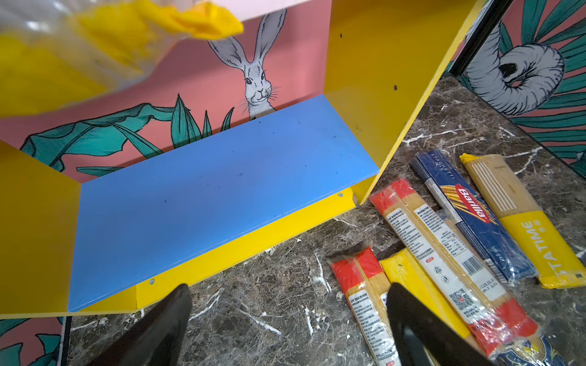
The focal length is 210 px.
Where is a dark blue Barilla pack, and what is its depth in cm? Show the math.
Pixel: (458, 199)
Edge pixels: (458, 228), (487, 206)
Size in pixels = √((487 − 458)² + (228 − 206)²) = 36 px
Actual size ≈ 7.4 cm
Distance from the camera = focal length × actual size ÷ size in pixels = 210 × 7.4 ÷ 36 = 43.2 cm
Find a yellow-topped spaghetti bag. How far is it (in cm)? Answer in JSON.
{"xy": [522, 216], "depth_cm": 40.5}
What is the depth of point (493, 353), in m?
0.310
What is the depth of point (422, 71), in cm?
20.9
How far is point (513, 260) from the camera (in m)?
0.357
